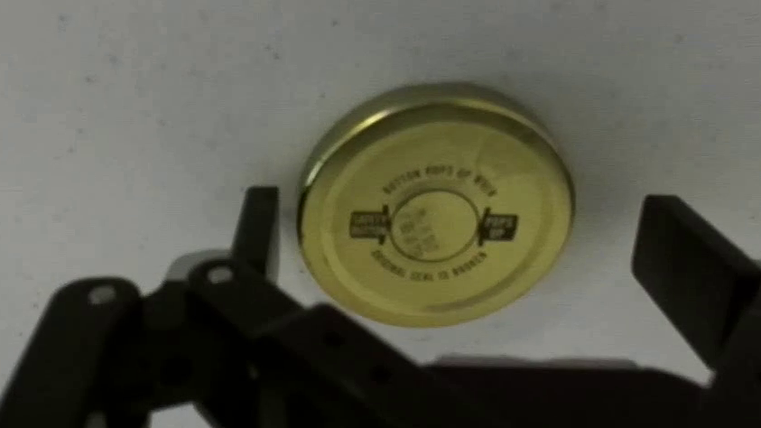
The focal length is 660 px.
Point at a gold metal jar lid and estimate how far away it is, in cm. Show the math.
Location: (438, 188)
Edges: (298, 217), (572, 192)
Size in pixels = √((572 − 298)² + (217 − 192)²) = 275 px
Real size ≈ 6.4 cm
Depth = focal length × real size / size in pixels = 660 × 6.4 / 275 = 15.4 cm
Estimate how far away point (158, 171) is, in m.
0.16
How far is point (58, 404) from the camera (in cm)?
8.4
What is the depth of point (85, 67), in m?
0.14
